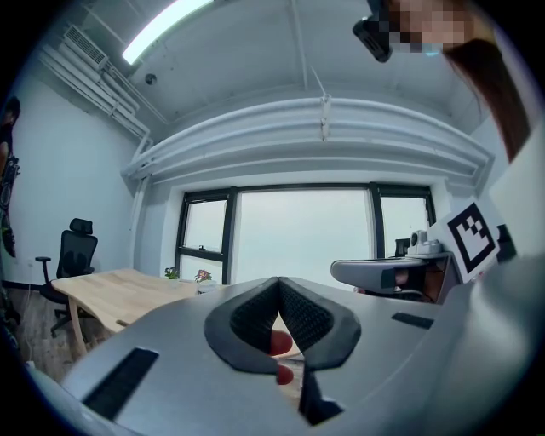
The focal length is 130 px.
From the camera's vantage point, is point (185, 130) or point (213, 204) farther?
point (213, 204)

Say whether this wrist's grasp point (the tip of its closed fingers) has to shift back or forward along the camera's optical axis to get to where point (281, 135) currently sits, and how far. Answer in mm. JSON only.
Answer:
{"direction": "forward", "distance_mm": 866}

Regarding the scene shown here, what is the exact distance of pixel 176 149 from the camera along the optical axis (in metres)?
1.146

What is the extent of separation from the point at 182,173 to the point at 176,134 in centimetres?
74.7

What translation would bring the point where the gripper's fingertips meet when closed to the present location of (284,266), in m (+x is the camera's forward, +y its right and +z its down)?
(1.233, 0.100, 0.490)

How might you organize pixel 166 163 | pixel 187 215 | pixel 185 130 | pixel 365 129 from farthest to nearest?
pixel 187 215, pixel 166 163, pixel 185 130, pixel 365 129

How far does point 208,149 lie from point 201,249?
50.19 inches

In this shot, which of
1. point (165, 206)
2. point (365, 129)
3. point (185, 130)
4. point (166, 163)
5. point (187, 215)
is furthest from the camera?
point (187, 215)

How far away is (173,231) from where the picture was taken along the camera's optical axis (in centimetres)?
160.1

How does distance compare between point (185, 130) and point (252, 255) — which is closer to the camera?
point (185, 130)

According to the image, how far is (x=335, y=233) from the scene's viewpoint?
1284mm

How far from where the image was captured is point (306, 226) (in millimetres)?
1374

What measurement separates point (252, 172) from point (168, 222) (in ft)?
4.644

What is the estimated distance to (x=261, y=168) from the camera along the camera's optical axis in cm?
127.7

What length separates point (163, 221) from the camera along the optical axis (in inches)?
58.19

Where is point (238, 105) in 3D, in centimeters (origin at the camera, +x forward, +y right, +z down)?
(142.5, -50.2, -155.1)

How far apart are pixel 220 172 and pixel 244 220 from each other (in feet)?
2.129

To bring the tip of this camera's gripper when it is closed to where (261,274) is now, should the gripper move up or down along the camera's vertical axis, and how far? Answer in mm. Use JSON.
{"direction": "down", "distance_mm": 612}

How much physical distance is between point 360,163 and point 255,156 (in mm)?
1078

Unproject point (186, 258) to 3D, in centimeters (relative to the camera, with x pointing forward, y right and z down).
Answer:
(165.0, -132.9, 63.3)

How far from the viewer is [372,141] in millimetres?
908

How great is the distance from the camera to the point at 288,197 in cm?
149.0

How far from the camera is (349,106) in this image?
2.135ft

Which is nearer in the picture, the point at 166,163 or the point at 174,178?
the point at 166,163

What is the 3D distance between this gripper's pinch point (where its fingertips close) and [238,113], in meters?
1.110

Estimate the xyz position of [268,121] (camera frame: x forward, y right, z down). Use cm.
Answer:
(85.9, -4.8, -73.4)

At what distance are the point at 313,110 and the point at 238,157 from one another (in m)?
0.935
